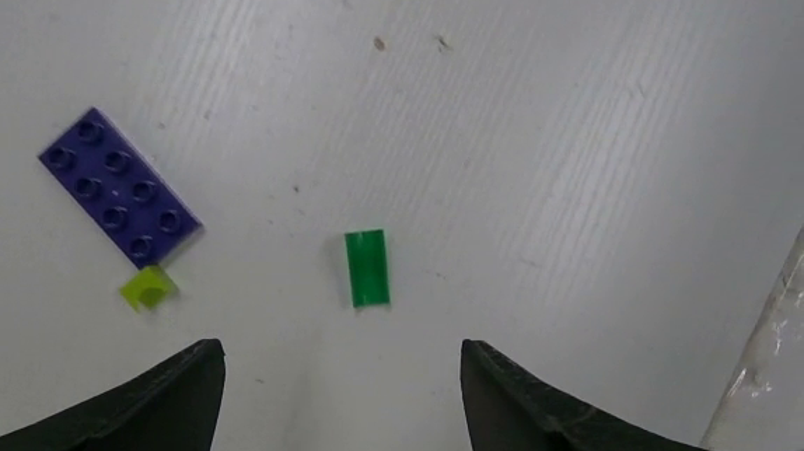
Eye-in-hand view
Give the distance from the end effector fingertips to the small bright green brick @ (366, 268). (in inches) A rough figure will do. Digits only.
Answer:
3
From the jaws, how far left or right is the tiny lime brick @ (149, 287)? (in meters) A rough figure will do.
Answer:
left by 0.08
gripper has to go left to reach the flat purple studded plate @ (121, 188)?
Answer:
yep
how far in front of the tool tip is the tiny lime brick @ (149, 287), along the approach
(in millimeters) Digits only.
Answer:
60
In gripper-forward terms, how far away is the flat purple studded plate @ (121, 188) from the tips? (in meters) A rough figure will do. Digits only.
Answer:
0.09
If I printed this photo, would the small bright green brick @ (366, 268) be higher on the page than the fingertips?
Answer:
yep
